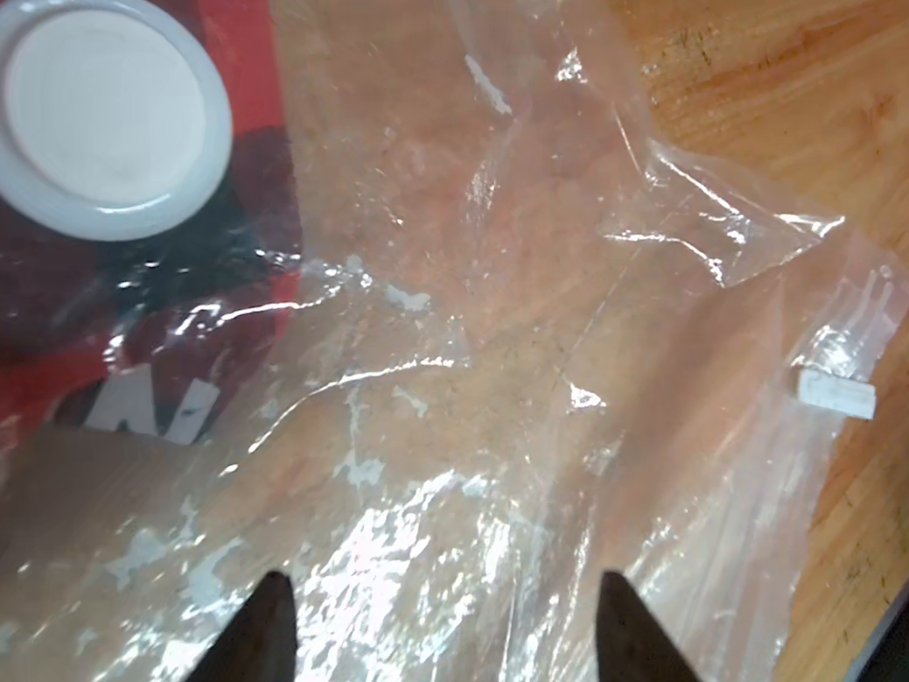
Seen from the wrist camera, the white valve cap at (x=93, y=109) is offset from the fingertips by 75 mm left.
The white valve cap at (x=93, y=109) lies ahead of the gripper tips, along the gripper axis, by 66 mm.
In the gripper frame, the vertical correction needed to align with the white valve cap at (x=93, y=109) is 60 mm up.
